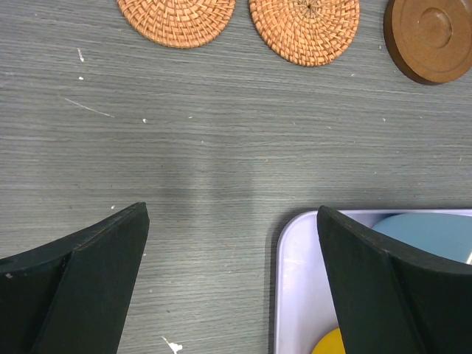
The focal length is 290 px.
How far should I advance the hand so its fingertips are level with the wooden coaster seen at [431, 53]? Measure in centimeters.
Approx. 19.4cm.
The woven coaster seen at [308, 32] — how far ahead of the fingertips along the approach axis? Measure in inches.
Approx. 7.1in.
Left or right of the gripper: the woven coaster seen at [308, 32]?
Right.
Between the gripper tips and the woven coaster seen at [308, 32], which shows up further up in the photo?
The woven coaster seen at [308, 32].
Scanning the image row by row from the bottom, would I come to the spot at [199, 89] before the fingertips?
No.
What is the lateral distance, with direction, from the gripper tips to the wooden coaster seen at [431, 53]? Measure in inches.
Right 7.7in.
